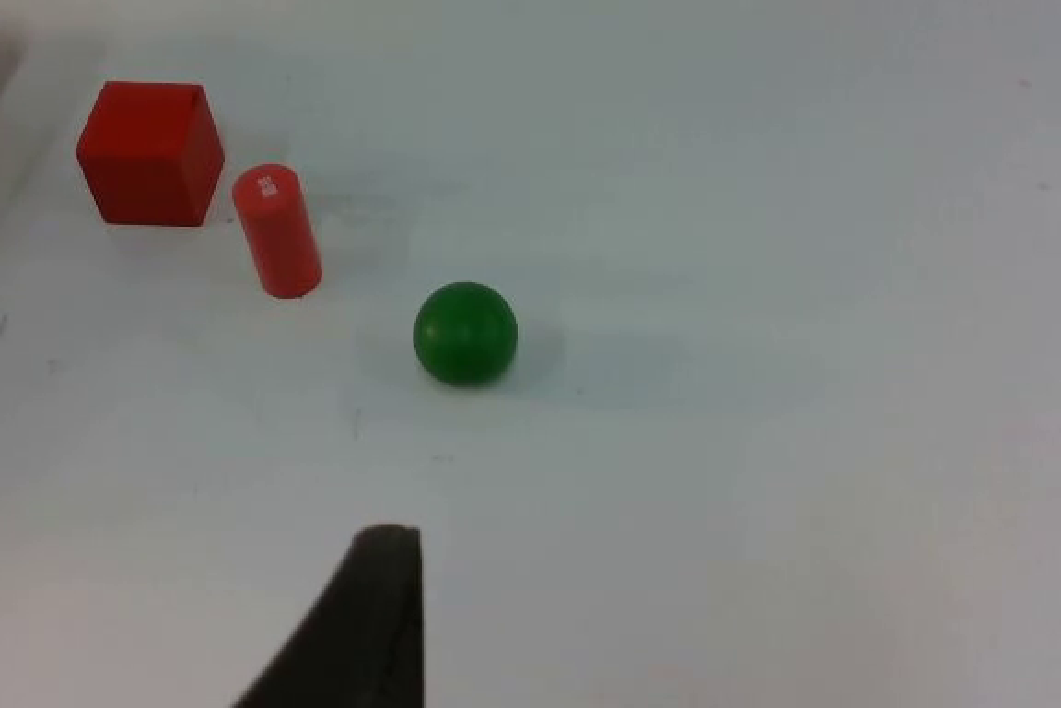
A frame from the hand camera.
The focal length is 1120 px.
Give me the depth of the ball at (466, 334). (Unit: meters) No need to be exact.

Estimated at 0.45 m.

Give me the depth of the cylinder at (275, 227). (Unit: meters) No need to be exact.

Estimated at 0.48 m.

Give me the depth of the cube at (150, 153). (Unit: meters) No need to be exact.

Estimated at 0.51 m.

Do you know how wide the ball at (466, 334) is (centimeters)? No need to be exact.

Around 4 cm, I'd say.

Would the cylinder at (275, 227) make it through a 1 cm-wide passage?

no

